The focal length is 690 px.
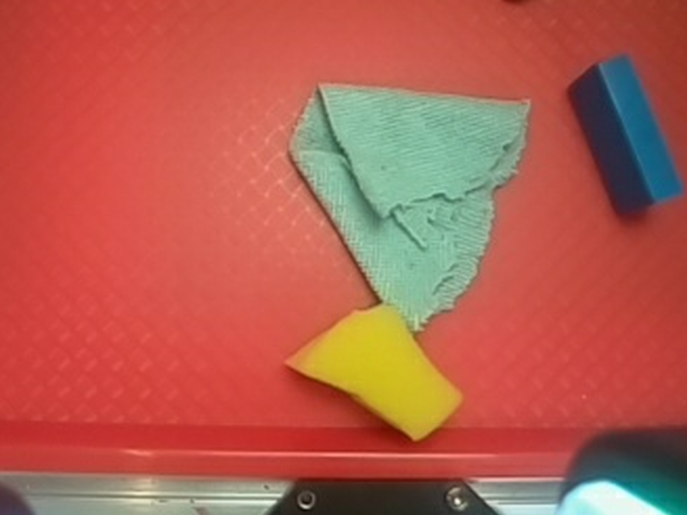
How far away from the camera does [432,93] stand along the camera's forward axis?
0.32 meters

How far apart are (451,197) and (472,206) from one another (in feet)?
0.04

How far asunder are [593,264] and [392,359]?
0.10 metres

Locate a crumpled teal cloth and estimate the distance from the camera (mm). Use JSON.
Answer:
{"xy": [413, 183], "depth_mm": 302}

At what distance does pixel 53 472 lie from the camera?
279 millimetres

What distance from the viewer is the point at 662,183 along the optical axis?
0.952ft

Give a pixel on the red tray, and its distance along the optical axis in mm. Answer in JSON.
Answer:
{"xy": [97, 199], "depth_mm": 304}

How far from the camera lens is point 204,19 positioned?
0.32 m

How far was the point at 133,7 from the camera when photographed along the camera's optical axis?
31.5 centimetres

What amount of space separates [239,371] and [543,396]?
0.437ft

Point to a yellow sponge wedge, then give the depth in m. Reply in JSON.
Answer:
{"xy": [380, 369], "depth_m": 0.281}

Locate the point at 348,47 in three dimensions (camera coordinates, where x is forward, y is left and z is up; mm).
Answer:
(317, -2, 96)

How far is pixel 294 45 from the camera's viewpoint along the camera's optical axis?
31.6 centimetres

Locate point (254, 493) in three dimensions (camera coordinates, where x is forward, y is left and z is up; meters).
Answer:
(0.299, 0.039, -0.104)

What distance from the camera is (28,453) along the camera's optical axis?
0.28 m

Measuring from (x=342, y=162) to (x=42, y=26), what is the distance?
0.15 meters

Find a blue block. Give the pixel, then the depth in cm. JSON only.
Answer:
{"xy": [623, 135], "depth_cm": 29.5}

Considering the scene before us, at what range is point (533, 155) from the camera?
315 millimetres
